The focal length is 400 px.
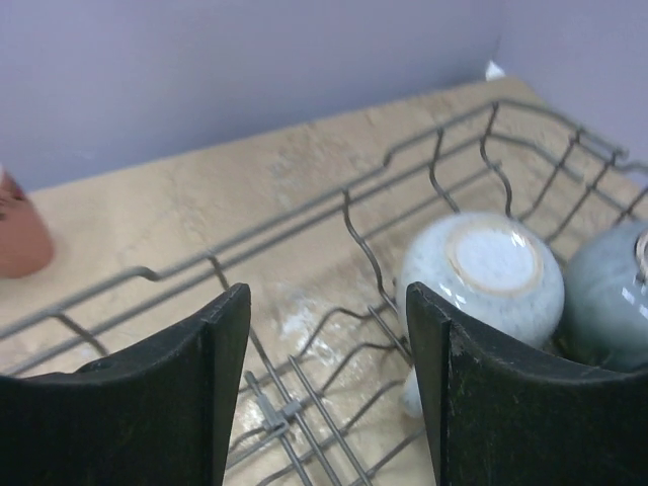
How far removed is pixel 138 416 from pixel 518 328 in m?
0.189

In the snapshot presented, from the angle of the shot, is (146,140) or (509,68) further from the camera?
(509,68)

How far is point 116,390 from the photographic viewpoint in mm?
57

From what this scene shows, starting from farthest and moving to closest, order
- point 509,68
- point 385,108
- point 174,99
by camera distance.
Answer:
1. point 509,68
2. point 385,108
3. point 174,99

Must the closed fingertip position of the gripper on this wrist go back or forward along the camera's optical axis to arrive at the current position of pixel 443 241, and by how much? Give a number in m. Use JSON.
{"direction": "forward", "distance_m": 0.079}

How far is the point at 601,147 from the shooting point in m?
0.406

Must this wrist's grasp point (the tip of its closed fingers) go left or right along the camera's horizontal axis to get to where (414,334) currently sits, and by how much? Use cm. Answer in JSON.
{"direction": "right", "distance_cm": 2.9}

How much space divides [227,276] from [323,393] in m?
0.124

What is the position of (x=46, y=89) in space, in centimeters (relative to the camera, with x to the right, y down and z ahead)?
(-26.0, -14.5, 35.9)

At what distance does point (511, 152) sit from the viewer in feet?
1.326

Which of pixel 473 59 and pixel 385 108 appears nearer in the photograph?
pixel 385 108

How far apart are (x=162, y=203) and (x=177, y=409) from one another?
1.099 ft

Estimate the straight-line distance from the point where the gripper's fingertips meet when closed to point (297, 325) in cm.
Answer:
16.0

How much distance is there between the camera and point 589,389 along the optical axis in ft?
0.146

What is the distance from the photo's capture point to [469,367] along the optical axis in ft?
0.268

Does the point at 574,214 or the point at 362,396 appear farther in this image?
the point at 574,214

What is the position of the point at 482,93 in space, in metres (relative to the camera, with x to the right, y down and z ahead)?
(0.178, -0.182, 0.464)

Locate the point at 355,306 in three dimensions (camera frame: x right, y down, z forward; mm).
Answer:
(19, 45, 310)

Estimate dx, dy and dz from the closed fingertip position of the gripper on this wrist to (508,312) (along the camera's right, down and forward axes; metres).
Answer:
(0.092, 0.017, 0.052)

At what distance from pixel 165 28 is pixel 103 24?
49 millimetres

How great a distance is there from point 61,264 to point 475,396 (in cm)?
37.0

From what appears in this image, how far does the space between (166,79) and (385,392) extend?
1.153 ft

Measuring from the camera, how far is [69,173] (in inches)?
16.67

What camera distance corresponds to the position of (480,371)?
0.076 metres

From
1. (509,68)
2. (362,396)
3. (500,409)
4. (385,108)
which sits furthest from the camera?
(509,68)

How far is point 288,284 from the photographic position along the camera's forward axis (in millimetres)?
323

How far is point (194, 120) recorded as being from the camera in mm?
428
